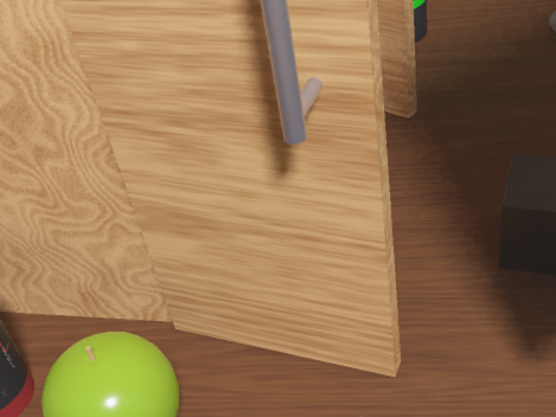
what is distance of the spot at pixel (x=474, y=211) to the camera Answer: ~61.0 cm
Give the depth of the spot at pixel (x=225, y=25) relative to the camera. Answer: ~36.7 cm
How far away does the spot at pixel (x=415, y=273) sit from the point where this was shot? Answer: ~56.7 cm
